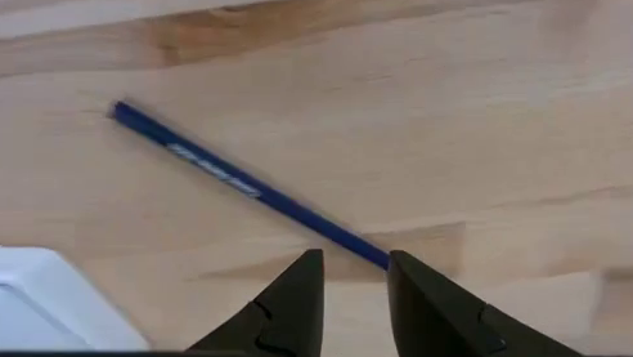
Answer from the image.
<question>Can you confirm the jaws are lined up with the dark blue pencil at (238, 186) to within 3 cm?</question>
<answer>no</answer>
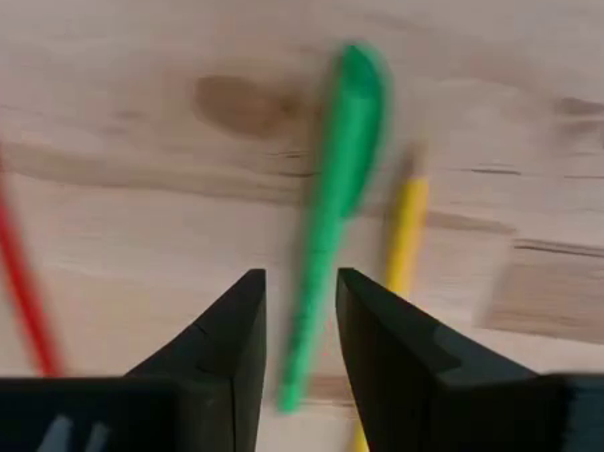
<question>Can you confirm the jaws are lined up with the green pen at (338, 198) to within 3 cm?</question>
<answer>yes</answer>
